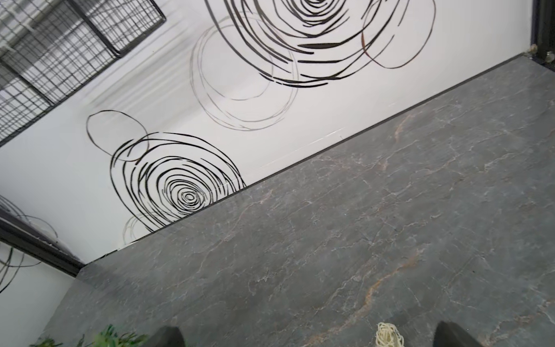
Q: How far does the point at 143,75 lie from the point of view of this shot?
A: 52.7 cm
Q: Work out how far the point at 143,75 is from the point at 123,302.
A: 41.6 cm
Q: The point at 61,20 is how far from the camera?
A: 45.3 cm
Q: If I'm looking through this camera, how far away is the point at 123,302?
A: 57.3 cm
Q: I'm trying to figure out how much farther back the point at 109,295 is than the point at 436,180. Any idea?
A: 27.0 cm
